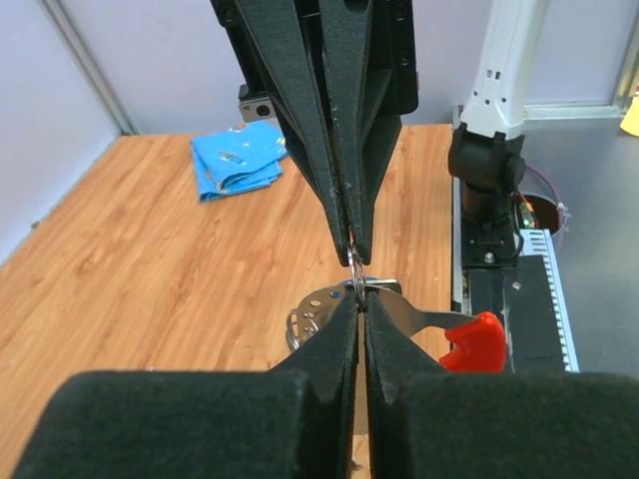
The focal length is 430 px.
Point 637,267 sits 49.0 cm from the camera.
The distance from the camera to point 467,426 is 3.0 cm.
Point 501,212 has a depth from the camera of 55.1 cm.
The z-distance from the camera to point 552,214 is 57.8 cm.
